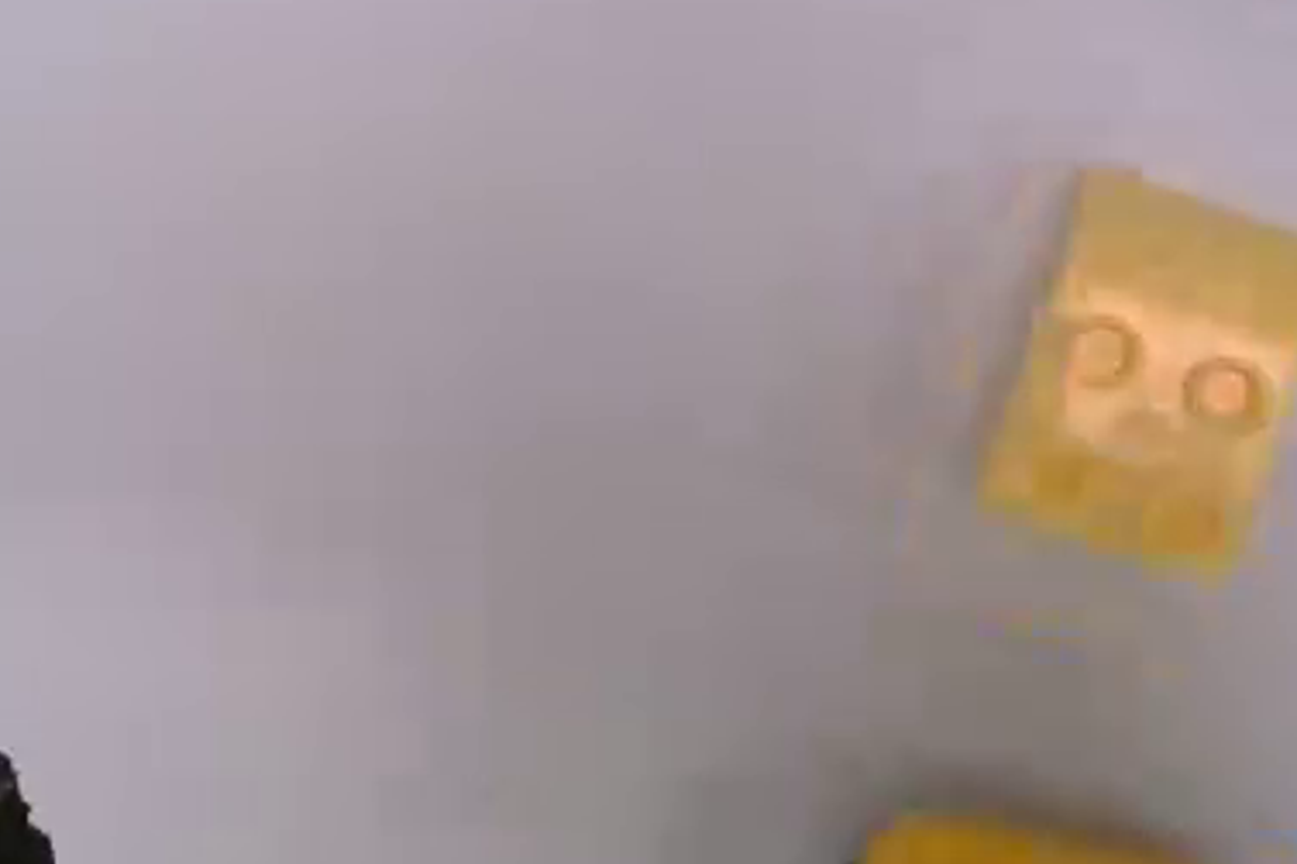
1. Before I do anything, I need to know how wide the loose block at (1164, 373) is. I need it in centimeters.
About 3.0 centimeters, judging by the image.
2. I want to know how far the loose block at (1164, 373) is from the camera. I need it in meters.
Maybe 0.151 meters.
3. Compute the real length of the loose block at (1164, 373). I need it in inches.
It measures roughly 1.7 inches.
